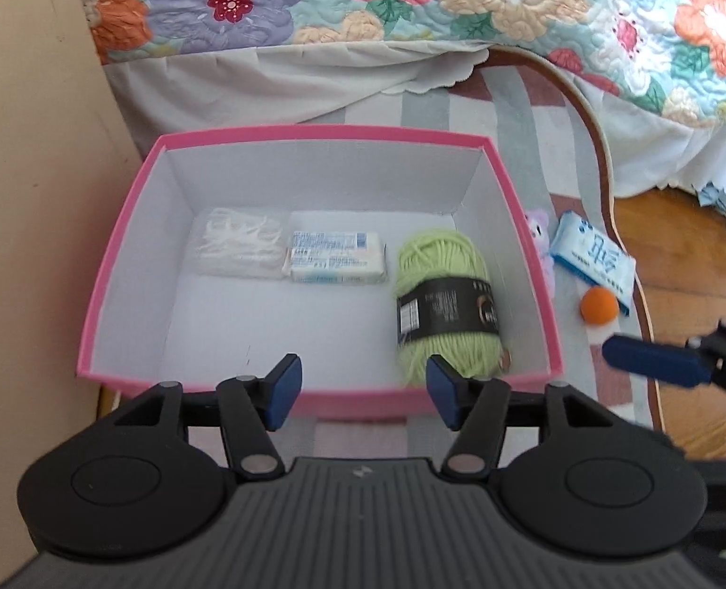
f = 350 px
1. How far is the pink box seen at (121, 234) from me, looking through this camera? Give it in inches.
About 7.9 in.
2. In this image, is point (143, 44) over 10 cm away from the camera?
yes
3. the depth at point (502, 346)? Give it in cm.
Point (502, 346) sits about 25.0 cm away.
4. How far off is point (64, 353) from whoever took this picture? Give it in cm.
Around 19.8 cm.
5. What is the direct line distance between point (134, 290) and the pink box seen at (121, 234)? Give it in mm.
About 43 mm, straight-line.
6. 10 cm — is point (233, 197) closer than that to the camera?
no
